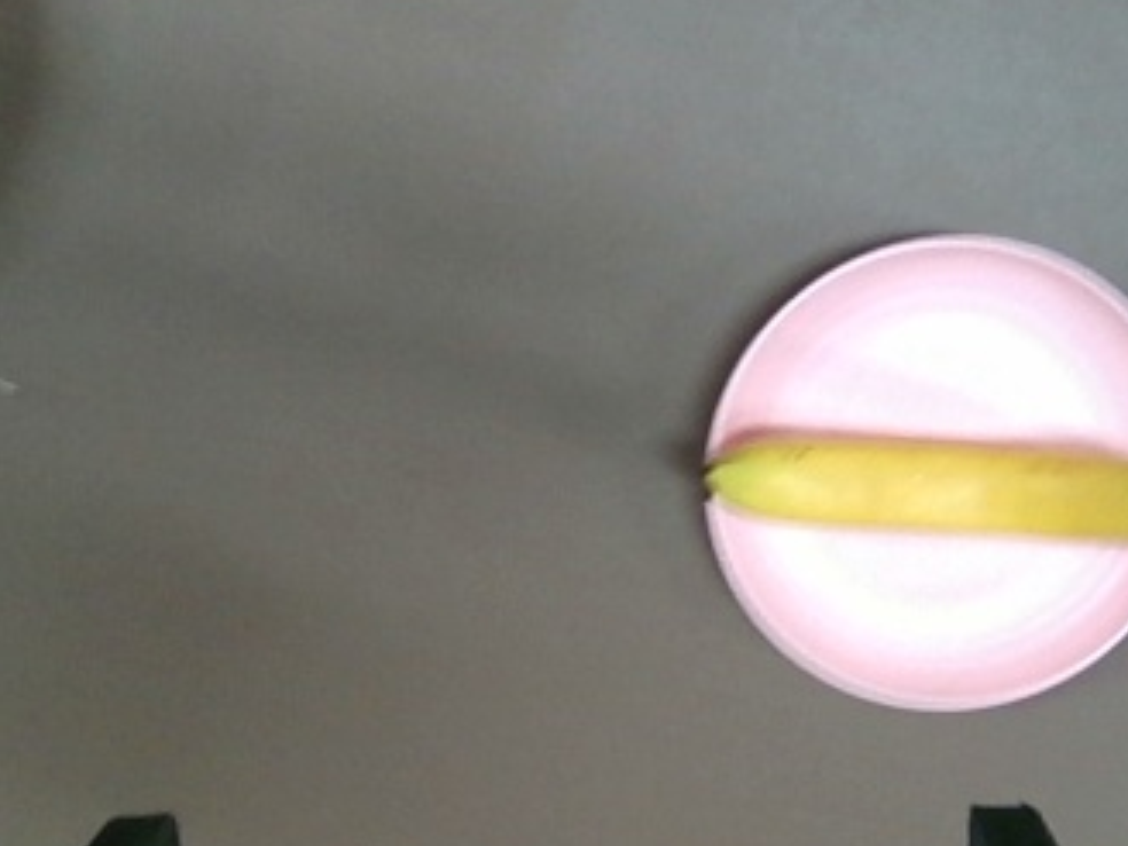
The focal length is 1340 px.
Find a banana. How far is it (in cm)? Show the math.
Pixel: (950, 493)
Edges: (972, 534), (977, 445)
Size in pixels = sqrt((977 - 972)^2 + (534 - 445)^2) = 89 px
Physical size ≈ 3.6 cm
Distance = focal length * physical size / size in pixels = 1340 * 3.6 / 89 = 54.2 cm
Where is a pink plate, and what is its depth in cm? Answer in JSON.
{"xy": [950, 634], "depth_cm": 57.4}
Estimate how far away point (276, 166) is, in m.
0.563
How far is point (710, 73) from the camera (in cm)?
54.7
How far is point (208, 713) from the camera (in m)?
0.605
